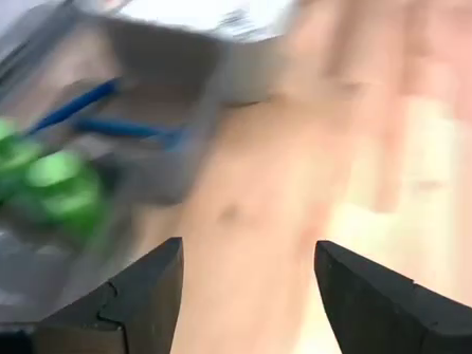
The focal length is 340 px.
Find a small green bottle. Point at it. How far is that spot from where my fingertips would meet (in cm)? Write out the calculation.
Where the fingertips would meet: at (250, 253), depth: about 11.0 cm
Small green bottle: at (64, 183), depth: about 19.3 cm
Forward = object depth - fingertip depth = 19.3 - 11.0 = 8.3 cm
Right of the fingertips: about -9.8 cm
Down from the fingertips: about -2.5 cm
Straight-line distance = sqrt(forward^2 + right^2 + down^2) = sqrt(8.3^2 + (-9.8)^2 + (-2.5)^2) = 13.1 cm
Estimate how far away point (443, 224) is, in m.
0.274
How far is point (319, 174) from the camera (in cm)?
30.1
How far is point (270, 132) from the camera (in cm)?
32.7
